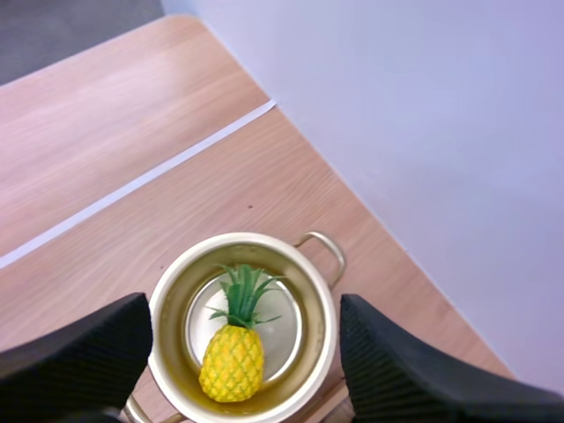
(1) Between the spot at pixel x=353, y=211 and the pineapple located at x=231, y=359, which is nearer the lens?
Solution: It's the pineapple located at x=231, y=359.
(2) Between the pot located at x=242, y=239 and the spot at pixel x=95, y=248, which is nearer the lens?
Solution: It's the pot located at x=242, y=239.
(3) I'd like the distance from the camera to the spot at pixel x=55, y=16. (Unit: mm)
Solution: Its depth is about 1236 millimeters.
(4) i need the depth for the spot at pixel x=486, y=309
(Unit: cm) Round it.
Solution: Looks like 35 centimeters.
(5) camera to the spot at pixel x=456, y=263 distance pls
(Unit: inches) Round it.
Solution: It's roughly 14 inches from the lens.
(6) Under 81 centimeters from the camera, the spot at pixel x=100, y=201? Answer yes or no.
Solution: Yes.
